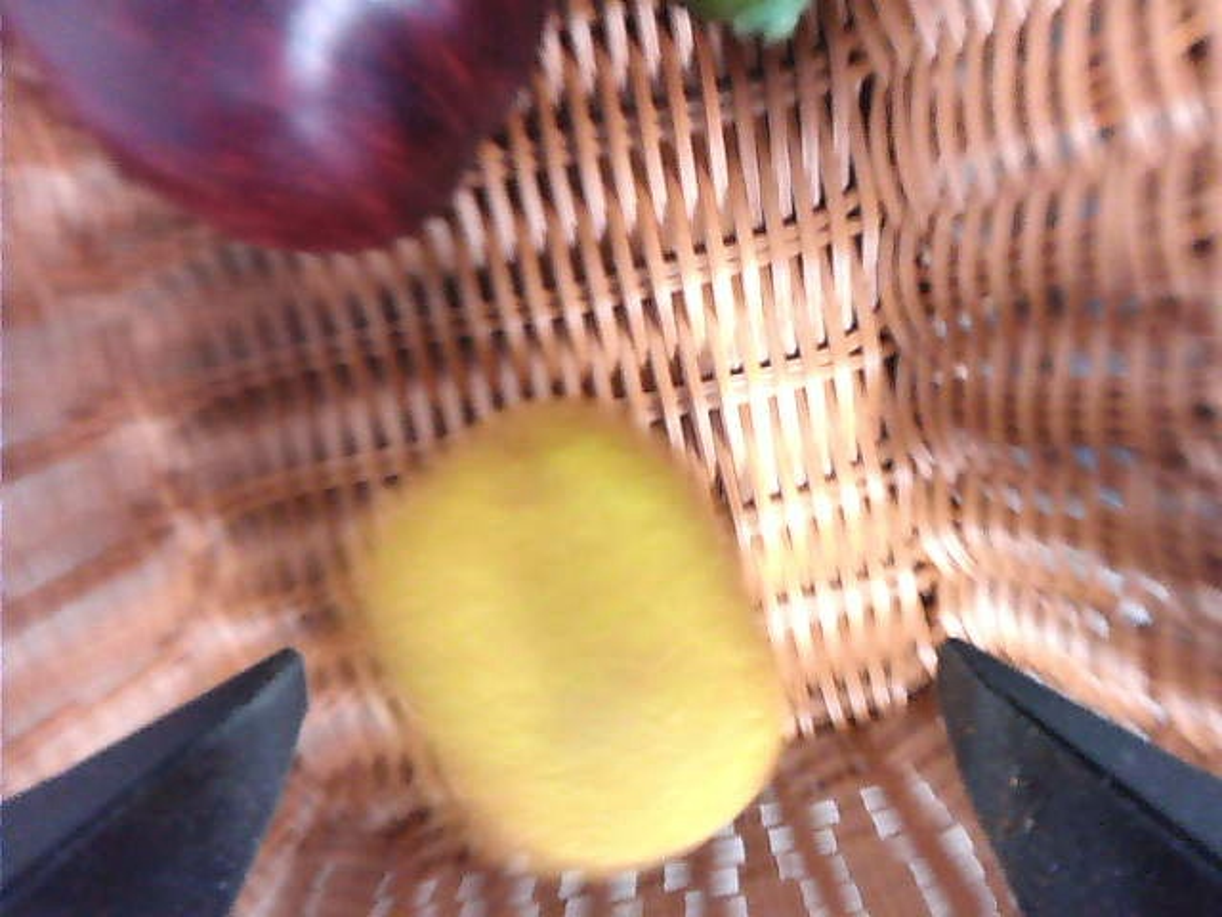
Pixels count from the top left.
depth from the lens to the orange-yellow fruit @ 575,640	11.6 centimetres
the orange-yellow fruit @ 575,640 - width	5.4 centimetres
